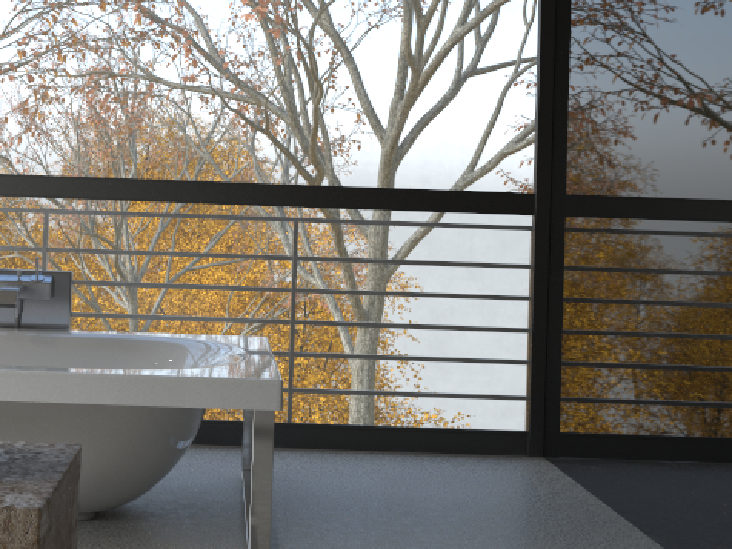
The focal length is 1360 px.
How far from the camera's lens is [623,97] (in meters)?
4.71

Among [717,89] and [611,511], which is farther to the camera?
[611,511]

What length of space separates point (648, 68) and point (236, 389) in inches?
69.0

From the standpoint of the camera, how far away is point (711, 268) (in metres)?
3.87

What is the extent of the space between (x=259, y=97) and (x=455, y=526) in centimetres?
1506

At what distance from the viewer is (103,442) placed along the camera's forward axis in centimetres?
395

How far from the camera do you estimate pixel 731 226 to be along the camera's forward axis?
147 inches

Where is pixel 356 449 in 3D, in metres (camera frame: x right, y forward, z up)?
(-0.05, 5.69, -0.72)

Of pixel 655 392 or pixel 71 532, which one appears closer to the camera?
pixel 71 532

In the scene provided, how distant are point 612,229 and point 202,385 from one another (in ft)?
5.80

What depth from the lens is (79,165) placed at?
118ft

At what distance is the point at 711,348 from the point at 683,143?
63 cm

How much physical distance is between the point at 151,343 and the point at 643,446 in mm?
1689

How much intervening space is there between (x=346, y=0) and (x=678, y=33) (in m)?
3.67

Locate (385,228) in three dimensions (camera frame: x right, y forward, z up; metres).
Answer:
(0.25, 18.72, 0.64)

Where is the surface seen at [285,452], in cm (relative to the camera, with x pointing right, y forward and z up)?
(-33, 555, -71)

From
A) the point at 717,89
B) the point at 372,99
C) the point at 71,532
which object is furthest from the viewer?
the point at 372,99

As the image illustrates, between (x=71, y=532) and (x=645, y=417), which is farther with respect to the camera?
(x=645, y=417)

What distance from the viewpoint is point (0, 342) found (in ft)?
15.6

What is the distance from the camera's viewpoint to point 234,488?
4.78 metres

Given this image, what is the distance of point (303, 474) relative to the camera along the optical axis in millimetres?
5106

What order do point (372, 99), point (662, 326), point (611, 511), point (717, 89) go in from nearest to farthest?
1. point (717, 89)
2. point (662, 326)
3. point (611, 511)
4. point (372, 99)

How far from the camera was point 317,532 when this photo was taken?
13.7 feet
